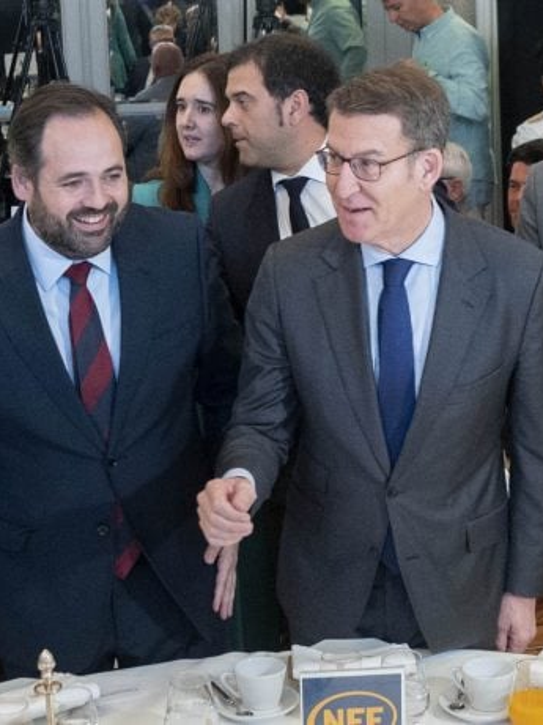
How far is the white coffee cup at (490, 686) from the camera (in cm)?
196.4
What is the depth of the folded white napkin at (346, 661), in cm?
199.7
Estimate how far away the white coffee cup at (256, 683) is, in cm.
197.8
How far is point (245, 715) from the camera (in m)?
1.983
